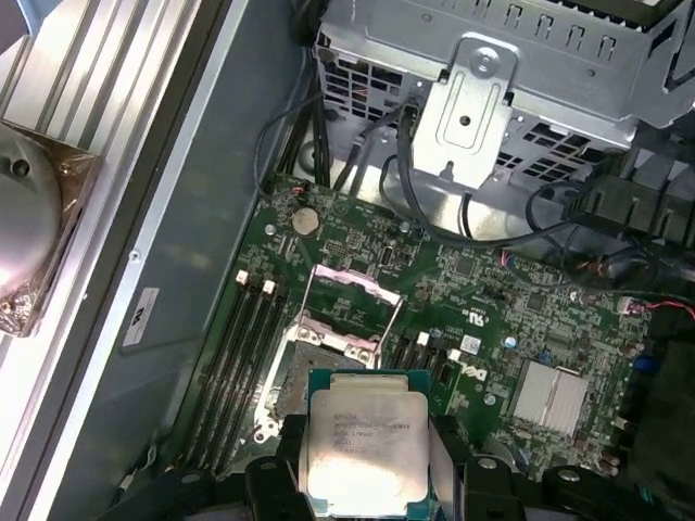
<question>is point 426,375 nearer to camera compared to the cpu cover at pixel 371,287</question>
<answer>Yes.</answer>
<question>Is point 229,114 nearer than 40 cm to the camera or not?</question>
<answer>Yes.</answer>
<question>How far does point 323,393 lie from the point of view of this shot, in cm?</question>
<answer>Roughly 15.7 cm from the viewpoint.</answer>
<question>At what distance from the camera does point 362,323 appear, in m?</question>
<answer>0.318 m.</answer>
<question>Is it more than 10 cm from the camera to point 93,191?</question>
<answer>Yes.</answer>
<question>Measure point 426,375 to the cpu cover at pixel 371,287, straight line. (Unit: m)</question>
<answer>~0.108 m</answer>
